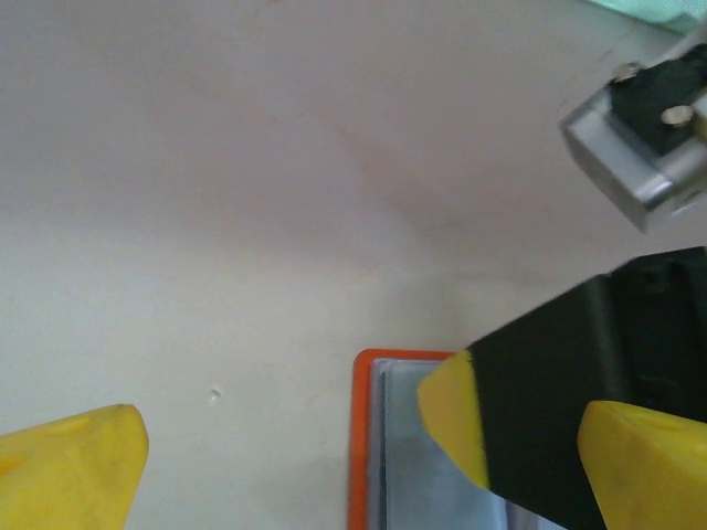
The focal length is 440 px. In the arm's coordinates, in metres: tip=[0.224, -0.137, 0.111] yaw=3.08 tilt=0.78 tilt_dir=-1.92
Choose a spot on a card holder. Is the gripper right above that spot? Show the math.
Card holder: at (361, 442)
Spot straight below the gripper: (298, 411)
Gap right in the image ≈ 0.028 m
Gap up in the image ≈ -0.013 m
Image right, in the arm's axes = (cos(yaw), sin(yaw)) = (cos(3.08), sin(3.08)) = (-0.998, 0.062)
Image up, in the arm's axes = (-sin(yaw), cos(yaw)) = (-0.062, -0.998)
Move = gap right · image right + gap up · image up = 0.028 · (-0.998, 0.062) + (-0.013) · (-0.062, -0.998) = (-0.027, 0.015) m
Goal = tip + move = (0.224, -0.137) + (-0.027, 0.015) = (0.197, -0.122) m
Distance to move = √((-0.027)² + 0.015²) = 0.031 m
Lined up (within 0.02 m)? 0.031 ≥ 0.02, so no
